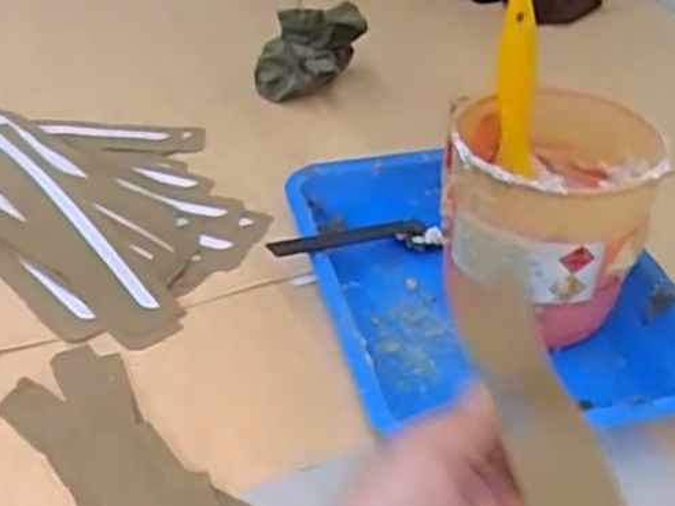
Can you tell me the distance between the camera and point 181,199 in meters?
0.67

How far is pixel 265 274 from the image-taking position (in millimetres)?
605

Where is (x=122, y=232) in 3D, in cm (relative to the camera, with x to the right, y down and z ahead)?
(-14.8, -1.4, 60.3)

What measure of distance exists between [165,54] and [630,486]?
31.08 inches

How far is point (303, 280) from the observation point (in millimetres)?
602

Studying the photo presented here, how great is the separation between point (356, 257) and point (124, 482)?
0.772 feet

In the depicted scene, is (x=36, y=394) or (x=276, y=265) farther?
(x=276, y=265)

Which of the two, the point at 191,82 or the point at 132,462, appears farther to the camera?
the point at 191,82

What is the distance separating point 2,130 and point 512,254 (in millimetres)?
414

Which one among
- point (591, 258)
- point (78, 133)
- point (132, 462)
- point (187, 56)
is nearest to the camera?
point (132, 462)

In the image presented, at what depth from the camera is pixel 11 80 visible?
3.426 ft

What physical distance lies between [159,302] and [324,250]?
0.12m

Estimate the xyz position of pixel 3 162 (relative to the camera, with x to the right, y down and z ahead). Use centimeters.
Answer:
(-25.6, -7.0, 66.4)

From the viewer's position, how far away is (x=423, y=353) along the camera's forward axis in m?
0.56

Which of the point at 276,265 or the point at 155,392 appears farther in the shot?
the point at 276,265

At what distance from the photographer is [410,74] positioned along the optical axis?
833mm

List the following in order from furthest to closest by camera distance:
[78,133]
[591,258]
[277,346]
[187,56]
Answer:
[187,56] > [78,133] > [277,346] > [591,258]

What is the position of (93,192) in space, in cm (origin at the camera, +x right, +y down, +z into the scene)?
(-18.0, -4.5, 64.5)

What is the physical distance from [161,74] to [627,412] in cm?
76.7

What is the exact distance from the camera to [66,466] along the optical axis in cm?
47.3

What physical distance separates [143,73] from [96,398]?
26.10 inches

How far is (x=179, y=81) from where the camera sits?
1.11 meters

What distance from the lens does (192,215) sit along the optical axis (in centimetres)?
65.7
